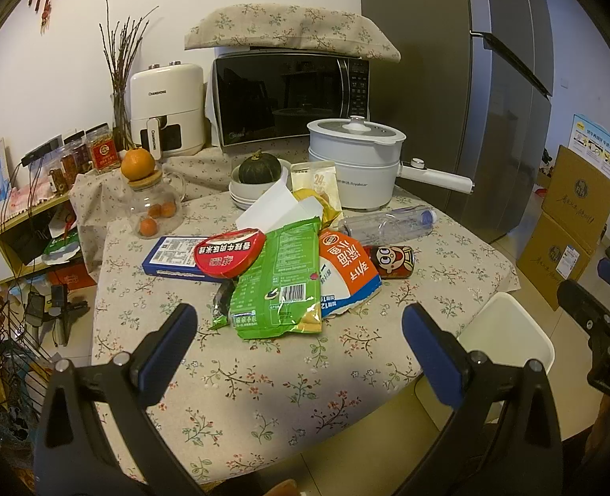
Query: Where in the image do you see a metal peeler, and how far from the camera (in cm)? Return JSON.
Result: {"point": null, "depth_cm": null}
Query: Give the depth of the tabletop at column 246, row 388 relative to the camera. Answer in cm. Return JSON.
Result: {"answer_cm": 24.5}
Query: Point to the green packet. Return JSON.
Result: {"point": [280, 289]}
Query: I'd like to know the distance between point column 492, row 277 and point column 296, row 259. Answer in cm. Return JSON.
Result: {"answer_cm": 38.7}
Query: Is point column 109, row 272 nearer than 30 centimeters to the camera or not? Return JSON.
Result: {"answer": false}
